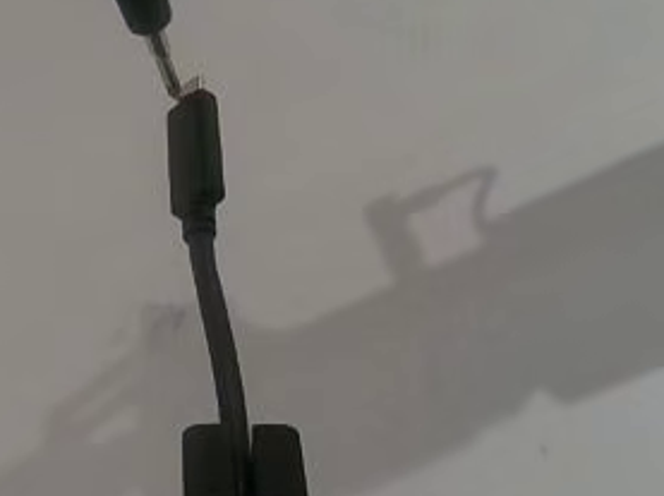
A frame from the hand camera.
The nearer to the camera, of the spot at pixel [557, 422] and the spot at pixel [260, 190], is the spot at pixel [557, 422].
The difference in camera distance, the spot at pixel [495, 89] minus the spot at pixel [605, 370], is 6.8 cm.
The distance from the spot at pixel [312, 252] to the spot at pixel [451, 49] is 9.9 cm.
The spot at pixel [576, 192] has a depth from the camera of 31.2 cm.
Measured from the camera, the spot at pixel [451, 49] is 36.2 cm away.
